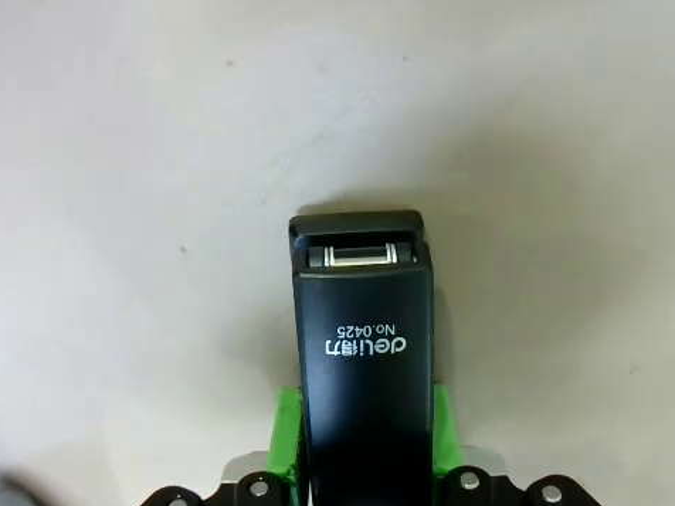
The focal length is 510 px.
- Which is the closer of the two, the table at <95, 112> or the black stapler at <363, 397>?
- the black stapler
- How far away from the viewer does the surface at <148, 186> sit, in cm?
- 13.5 cm
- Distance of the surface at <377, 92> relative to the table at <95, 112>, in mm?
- 76 mm
